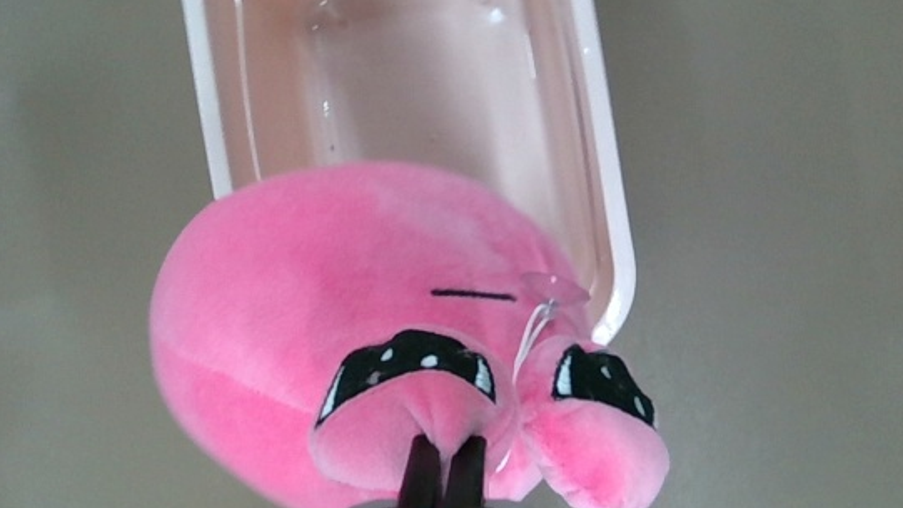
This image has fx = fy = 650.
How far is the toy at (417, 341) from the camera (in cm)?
21.7
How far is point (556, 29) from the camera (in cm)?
44.8
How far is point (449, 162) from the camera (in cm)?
51.1
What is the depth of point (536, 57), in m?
0.499
